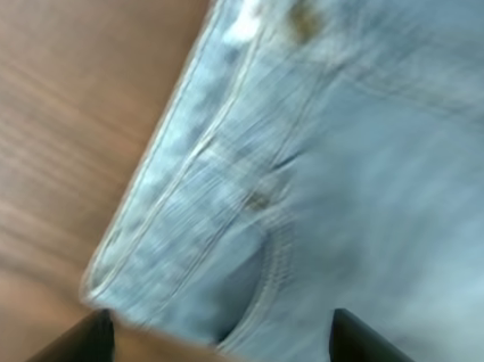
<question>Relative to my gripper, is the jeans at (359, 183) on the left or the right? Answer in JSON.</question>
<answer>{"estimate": "right"}</answer>
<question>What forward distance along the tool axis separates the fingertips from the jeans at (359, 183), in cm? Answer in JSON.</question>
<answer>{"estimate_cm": 14.0}</answer>
